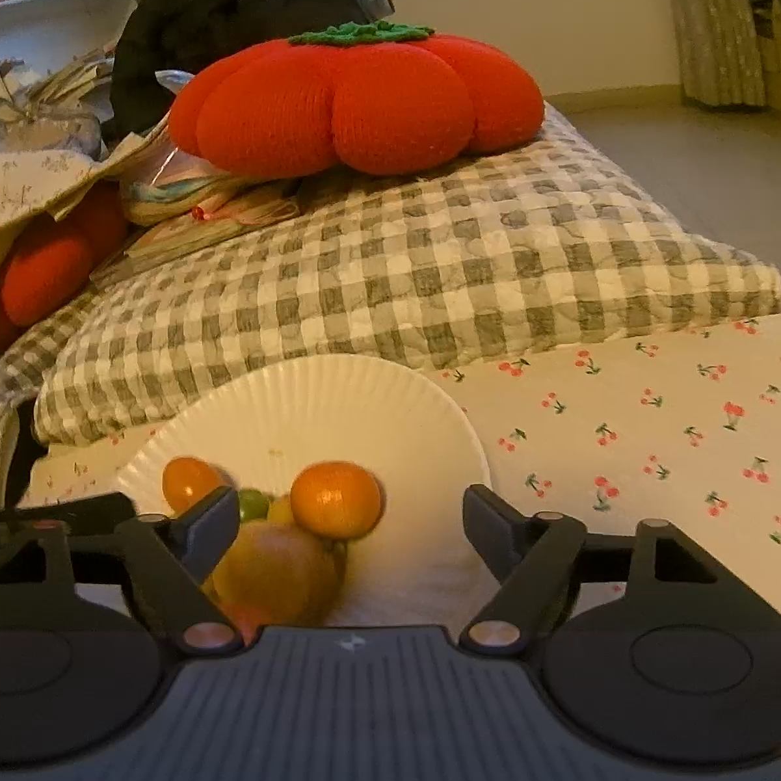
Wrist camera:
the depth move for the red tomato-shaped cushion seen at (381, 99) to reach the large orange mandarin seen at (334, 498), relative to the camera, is closer
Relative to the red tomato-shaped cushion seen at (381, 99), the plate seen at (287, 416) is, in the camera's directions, 58 millimetres to the left, 229 millimetres down and 51 millimetres back.
